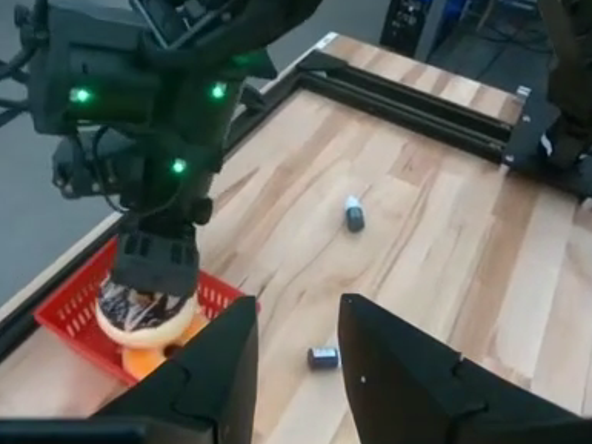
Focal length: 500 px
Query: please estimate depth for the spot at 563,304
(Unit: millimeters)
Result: Close to 535 millimeters.
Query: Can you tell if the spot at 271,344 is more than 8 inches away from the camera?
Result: yes
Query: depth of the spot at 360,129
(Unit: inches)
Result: Roughly 27.9 inches from the viewpoint.
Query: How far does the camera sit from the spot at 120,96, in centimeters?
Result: Roughly 28.4 centimeters from the viewpoint.
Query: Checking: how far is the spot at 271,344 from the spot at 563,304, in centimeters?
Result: approx 31.1 centimeters
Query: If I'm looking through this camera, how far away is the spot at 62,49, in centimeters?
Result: Estimated at 26.0 centimeters.
